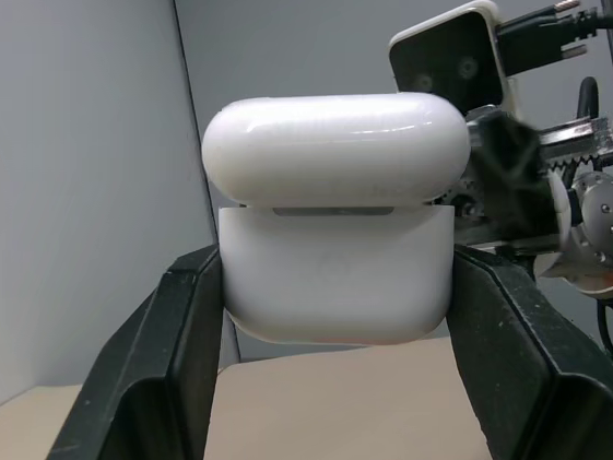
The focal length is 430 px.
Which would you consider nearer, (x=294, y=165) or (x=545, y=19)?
(x=294, y=165)

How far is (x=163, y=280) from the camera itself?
7.9 cm

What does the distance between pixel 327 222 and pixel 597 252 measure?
21.9cm

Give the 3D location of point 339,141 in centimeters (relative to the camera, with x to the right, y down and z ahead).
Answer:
(0.6, -1.6, 7.6)

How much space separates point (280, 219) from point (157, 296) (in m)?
0.029

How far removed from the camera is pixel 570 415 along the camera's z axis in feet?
0.201

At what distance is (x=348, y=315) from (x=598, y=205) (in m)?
0.219

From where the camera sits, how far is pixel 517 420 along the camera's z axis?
6.6 cm

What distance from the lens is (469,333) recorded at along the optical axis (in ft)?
0.274

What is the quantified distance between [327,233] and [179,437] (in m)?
0.046

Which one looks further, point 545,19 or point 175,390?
point 545,19

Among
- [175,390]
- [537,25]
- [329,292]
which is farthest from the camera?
[537,25]

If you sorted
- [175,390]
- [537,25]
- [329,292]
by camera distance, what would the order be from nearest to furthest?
1. [175,390]
2. [329,292]
3. [537,25]

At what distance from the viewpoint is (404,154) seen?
76 millimetres

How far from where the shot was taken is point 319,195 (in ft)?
0.267

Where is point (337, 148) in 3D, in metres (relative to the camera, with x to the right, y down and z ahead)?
(0.005, -0.014, 0.076)

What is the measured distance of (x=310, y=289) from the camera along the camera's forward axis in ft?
0.295

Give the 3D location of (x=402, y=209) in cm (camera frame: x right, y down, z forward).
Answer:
(1.9, -0.4, 8.7)

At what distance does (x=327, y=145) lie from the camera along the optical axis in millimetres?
76

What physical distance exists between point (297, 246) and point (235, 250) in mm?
13

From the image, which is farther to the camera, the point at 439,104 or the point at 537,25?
the point at 537,25

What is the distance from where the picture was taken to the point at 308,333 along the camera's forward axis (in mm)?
91

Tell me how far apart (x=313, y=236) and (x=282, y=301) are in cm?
1.5
